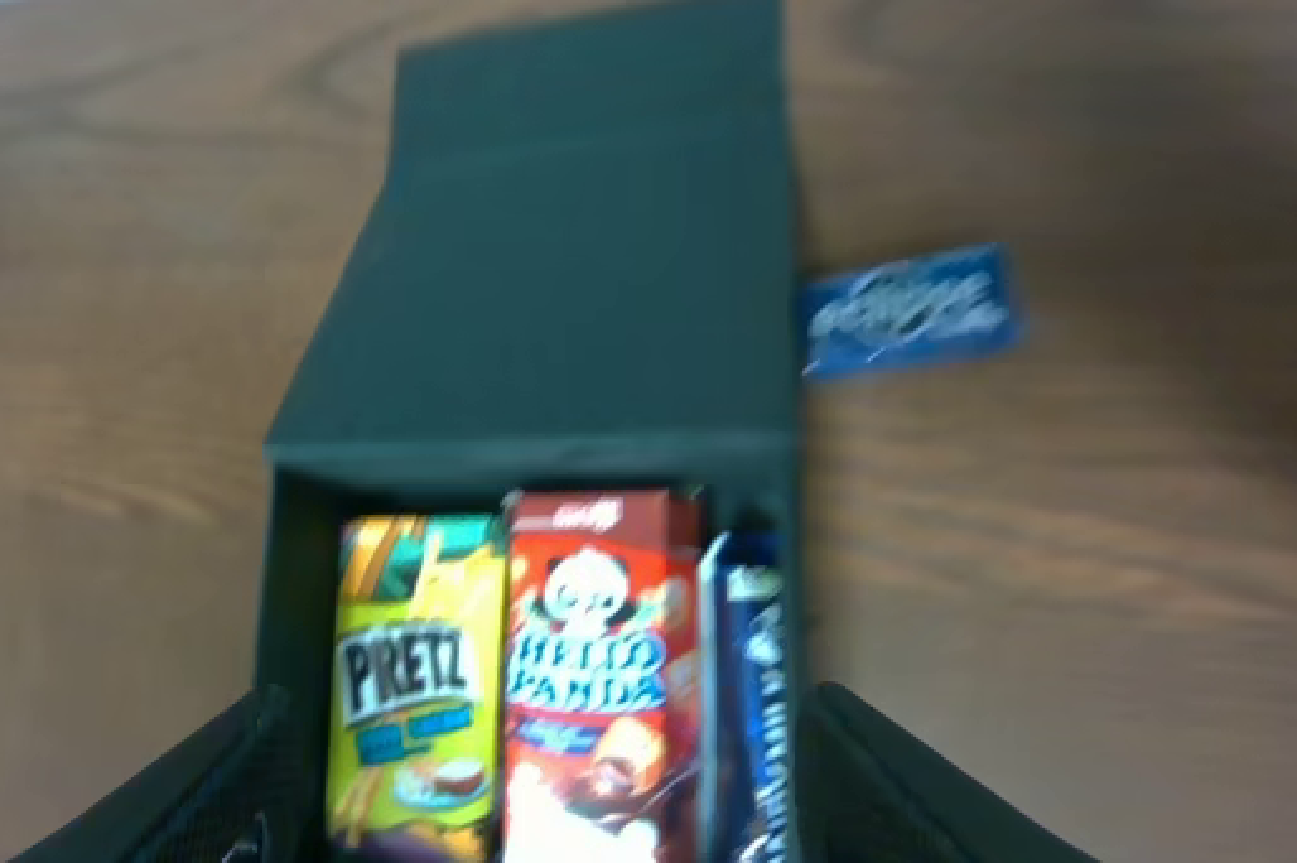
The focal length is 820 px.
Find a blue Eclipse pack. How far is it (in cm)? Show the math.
Pixel: (917, 311)
Edge pixels: (896, 264), (916, 363)
Span in the image = sqrt((916 - 896)^2 + (363 - 264)^2) = 101 px
True span: about 3.9 cm
Distance from the camera = focal length * true span / span in the image = 820 * 3.9 / 101 = 31.7 cm
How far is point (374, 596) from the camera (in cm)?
35.0
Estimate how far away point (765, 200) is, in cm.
33.7
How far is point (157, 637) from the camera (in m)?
0.418
